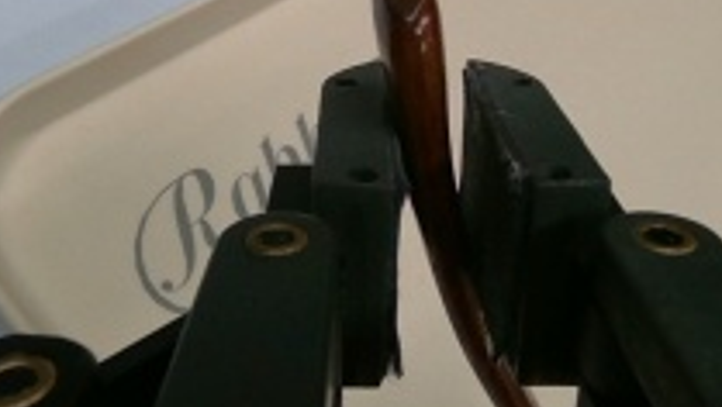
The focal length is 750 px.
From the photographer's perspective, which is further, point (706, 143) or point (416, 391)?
point (706, 143)

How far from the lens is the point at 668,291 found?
0.066 meters

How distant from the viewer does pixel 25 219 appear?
0.176 m

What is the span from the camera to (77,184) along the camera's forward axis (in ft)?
0.600

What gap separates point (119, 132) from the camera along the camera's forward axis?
0.629ft

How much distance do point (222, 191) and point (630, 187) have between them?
14.4cm

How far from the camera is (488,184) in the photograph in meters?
0.089

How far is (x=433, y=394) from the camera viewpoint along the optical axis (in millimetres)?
202

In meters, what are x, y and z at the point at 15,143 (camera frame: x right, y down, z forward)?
(-0.082, -0.015, 0.179)

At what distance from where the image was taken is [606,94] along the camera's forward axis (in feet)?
0.893

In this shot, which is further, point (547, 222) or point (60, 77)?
point (60, 77)

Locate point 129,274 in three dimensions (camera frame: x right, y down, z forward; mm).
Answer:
(-55, 16, 181)

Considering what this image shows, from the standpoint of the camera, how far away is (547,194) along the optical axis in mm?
78

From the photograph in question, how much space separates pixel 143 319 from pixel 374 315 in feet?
0.356

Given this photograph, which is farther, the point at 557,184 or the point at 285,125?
the point at 285,125

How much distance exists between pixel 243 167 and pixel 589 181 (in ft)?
0.448

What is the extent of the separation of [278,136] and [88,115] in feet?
0.165

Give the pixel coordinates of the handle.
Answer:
(423,81)
